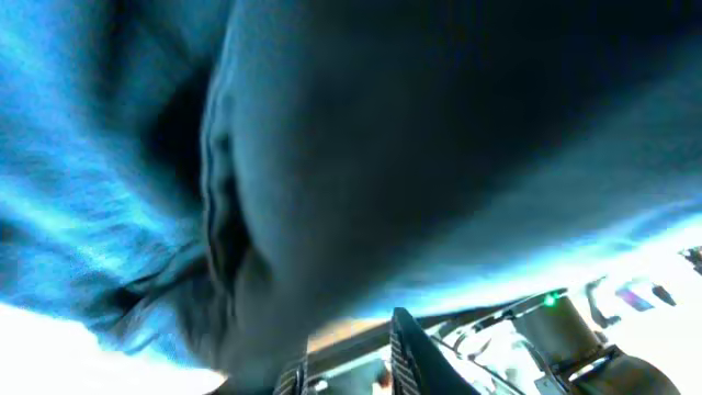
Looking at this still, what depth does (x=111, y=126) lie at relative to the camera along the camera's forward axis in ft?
0.238

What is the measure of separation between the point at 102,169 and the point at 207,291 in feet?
0.161

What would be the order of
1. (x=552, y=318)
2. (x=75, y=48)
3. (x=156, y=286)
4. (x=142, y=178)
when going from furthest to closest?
(x=552, y=318)
(x=156, y=286)
(x=142, y=178)
(x=75, y=48)

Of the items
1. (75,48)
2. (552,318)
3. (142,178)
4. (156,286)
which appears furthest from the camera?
(552,318)

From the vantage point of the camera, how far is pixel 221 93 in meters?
0.079

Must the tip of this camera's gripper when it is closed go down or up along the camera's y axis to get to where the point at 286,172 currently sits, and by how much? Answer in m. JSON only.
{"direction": "up", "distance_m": 0.040}

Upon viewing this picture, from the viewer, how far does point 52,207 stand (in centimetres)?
7.7

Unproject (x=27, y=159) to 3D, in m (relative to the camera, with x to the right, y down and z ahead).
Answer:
(-0.064, -0.008, 0.069)

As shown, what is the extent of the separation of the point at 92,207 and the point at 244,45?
51 mm

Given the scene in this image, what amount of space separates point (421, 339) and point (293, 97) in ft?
0.191

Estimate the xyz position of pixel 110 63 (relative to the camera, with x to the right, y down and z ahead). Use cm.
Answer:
(-4.4, -2.5, 6.4)

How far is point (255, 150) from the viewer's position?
86 millimetres

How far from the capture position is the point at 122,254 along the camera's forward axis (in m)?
0.093

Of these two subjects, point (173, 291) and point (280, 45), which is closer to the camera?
point (280, 45)

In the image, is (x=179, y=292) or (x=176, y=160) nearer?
(x=176, y=160)

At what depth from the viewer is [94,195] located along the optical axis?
0.080 meters

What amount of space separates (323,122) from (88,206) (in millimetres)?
57

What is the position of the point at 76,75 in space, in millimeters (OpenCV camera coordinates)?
(-49, -22, 63)

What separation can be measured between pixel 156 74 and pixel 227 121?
1.7 centimetres

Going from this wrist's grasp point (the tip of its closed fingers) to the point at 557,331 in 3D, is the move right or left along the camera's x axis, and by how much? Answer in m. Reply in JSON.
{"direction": "right", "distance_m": 0.188}

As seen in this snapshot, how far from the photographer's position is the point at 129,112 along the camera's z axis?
0.239ft

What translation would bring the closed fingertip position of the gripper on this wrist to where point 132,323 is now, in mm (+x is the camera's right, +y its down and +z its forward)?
(-67, 5, 14)

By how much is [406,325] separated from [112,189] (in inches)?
2.91

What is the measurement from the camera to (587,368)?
0.998 ft

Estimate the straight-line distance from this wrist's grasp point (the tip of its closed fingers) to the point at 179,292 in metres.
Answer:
0.055

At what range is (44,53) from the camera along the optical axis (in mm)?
58
